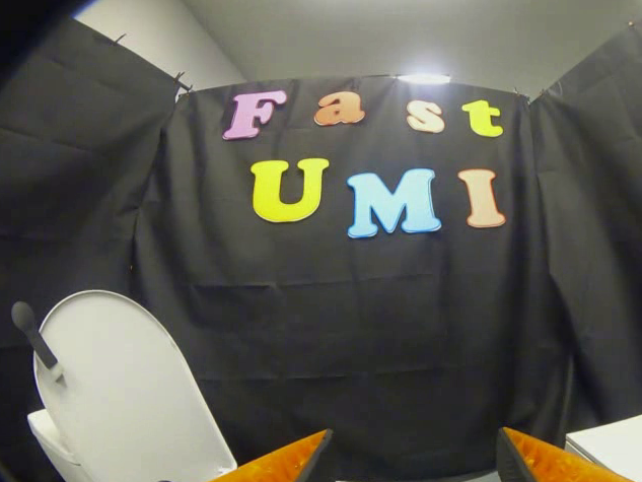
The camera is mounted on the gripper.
Query: Tell me if point (x=232, y=409) is beyond 58 centimetres from the camera. (yes/no)
Result: yes
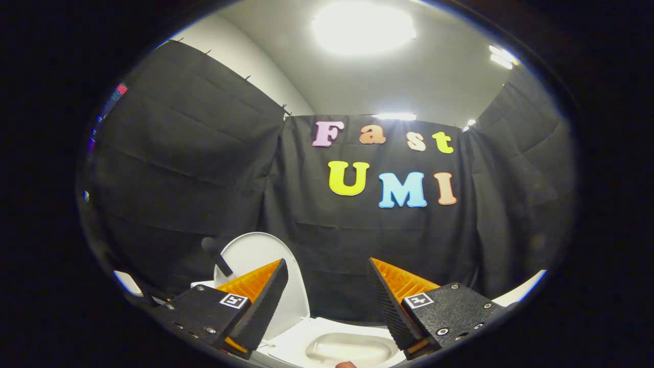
Query: Tell me if point (x=367, y=143) is beyond 300 centimetres from the camera. (yes/no)
Result: no
